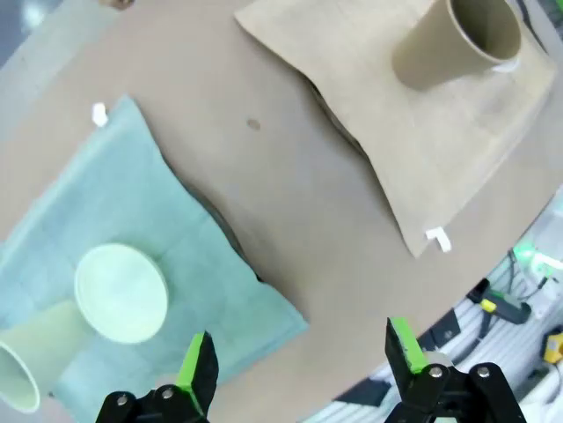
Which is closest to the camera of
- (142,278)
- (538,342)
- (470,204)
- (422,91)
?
(142,278)

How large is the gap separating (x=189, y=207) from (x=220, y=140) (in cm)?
8.3

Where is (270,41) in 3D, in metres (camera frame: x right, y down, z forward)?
(-0.013, -0.201, 0.332)

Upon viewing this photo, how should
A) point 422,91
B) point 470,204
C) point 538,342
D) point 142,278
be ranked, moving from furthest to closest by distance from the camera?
point 538,342 → point 470,204 → point 422,91 → point 142,278

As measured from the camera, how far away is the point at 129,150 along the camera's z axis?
323 mm

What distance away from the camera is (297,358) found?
1.288 ft

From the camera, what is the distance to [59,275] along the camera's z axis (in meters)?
0.351

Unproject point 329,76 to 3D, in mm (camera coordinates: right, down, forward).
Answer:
(55, -162, 343)

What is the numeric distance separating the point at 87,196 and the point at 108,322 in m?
0.150

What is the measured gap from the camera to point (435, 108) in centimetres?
35.6

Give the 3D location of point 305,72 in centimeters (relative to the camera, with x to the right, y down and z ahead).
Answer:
(2.7, -16.2, 33.5)

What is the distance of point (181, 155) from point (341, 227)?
20.4 cm

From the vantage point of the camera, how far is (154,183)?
33.7 centimetres

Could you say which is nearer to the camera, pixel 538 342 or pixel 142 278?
pixel 142 278

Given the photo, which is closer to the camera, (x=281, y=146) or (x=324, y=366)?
(x=281, y=146)

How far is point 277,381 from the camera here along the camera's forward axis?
0.396m

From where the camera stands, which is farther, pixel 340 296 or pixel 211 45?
pixel 340 296

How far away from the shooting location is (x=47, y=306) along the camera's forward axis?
355 mm

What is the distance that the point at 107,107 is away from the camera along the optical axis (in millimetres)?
335

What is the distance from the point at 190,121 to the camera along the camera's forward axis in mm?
344

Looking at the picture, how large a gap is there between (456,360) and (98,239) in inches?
27.75

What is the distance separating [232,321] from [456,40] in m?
0.366

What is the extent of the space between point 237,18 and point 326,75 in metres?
0.127
